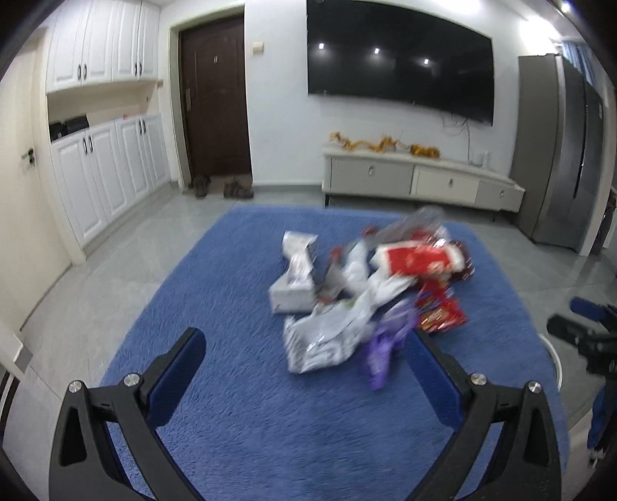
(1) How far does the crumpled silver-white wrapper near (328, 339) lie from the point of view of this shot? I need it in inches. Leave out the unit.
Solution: 9.2
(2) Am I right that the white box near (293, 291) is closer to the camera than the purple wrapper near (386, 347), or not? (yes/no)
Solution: No
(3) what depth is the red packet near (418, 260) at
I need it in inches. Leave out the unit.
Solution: 12.2
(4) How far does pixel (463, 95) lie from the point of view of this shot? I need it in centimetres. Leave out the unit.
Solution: 119.4
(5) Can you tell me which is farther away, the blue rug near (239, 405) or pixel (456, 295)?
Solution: pixel (456, 295)
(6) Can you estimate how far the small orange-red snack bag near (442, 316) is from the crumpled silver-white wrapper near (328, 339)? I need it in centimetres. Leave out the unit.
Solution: 13.8
